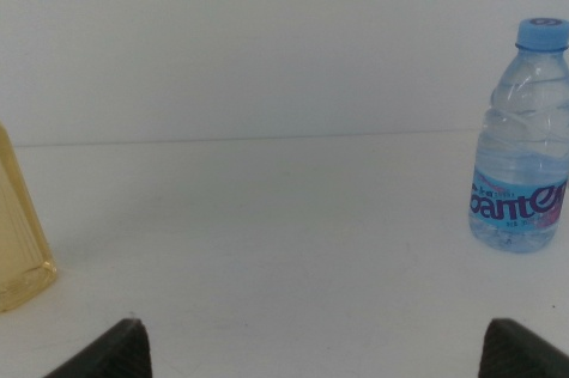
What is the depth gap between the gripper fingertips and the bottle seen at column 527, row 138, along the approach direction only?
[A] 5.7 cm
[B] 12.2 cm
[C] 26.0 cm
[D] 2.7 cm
[C]
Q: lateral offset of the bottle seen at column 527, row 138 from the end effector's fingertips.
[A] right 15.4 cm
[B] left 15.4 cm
[A]
